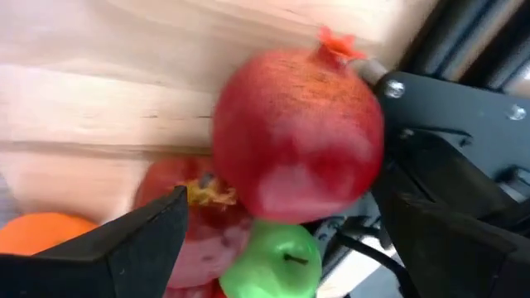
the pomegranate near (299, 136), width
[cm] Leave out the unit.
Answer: 7.7
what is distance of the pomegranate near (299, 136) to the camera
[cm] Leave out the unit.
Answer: 9.9
